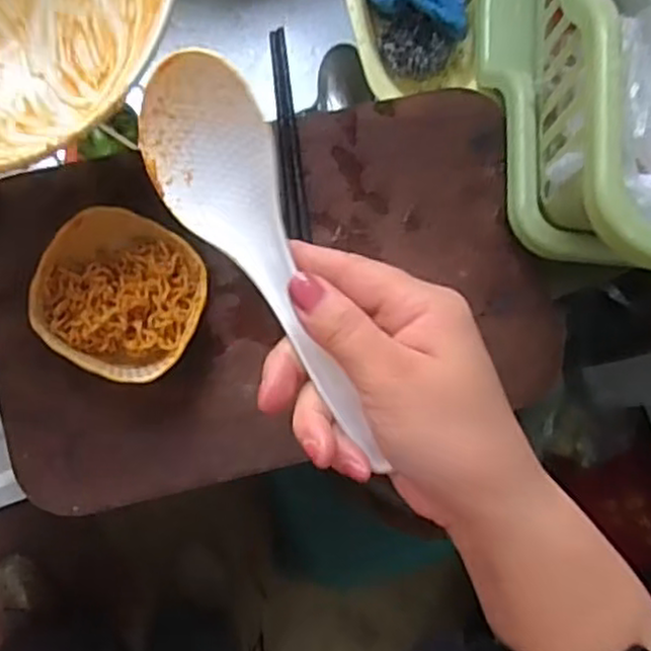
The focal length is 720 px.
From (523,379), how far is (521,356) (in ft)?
0.05

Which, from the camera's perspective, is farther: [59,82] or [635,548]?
[635,548]

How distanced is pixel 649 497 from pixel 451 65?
0.77 m

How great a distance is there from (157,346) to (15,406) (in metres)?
0.10

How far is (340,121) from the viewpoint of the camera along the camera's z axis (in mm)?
482

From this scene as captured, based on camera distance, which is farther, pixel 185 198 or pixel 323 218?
pixel 323 218

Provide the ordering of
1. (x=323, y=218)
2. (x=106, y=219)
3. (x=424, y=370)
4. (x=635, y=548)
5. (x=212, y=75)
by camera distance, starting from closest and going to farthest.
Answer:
(x=424, y=370) → (x=212, y=75) → (x=106, y=219) → (x=323, y=218) → (x=635, y=548)

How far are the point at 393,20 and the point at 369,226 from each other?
19.2 cm

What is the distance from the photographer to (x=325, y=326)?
26.1cm

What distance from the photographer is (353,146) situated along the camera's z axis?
48.4cm

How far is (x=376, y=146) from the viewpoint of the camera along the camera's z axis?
1.595 ft

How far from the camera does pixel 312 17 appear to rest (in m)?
0.75

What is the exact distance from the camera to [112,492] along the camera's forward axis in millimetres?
424

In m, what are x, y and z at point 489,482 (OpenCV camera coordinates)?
(0.055, 0.054, 0.251)

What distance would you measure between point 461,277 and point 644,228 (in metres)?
0.13

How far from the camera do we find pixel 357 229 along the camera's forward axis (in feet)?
1.57

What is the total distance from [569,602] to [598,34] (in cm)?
27.7

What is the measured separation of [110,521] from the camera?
118.3cm

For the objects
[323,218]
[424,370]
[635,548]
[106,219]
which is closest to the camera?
[424,370]

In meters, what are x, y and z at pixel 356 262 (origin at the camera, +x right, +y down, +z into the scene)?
(0.011, -0.023, 0.275)

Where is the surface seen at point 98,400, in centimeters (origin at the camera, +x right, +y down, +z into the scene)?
(-14.1, 4.6, 43.3)

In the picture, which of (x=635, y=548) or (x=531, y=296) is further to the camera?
(x=635, y=548)

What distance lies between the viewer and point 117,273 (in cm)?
41.1
